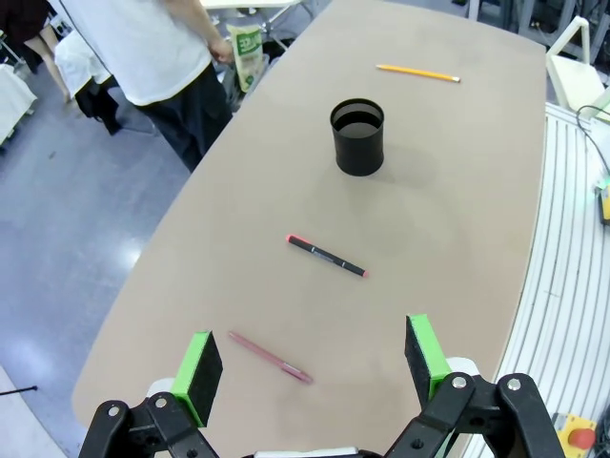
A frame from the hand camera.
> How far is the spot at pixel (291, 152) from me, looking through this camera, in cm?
Its depth is about 61.4 cm.
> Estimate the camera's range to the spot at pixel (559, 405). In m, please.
The camera is 0.461 m from the spot at pixel (559, 405).
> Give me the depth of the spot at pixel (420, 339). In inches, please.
It's about 4.7 in away.
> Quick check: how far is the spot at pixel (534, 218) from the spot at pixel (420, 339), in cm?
Close to 49.4 cm.
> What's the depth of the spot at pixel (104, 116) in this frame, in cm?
203.9 cm or so.
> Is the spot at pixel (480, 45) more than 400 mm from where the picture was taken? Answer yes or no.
yes
